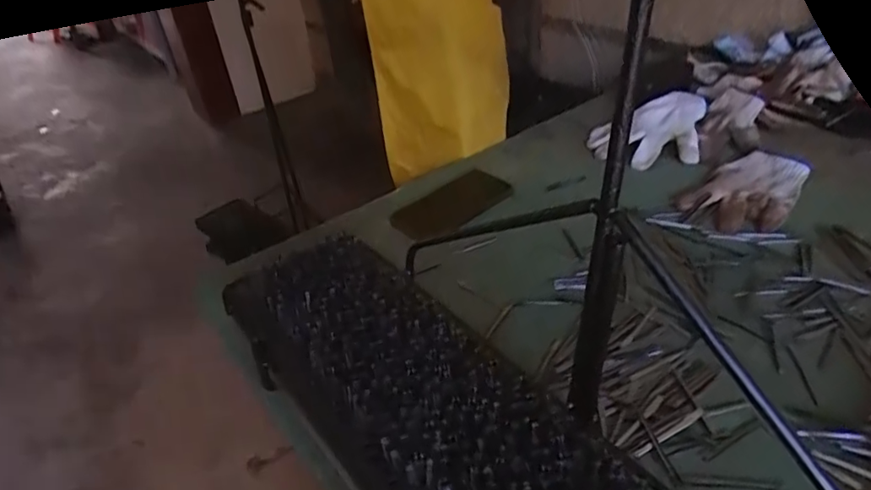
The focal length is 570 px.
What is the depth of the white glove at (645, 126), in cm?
82.7
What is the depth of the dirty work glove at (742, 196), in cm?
71.2
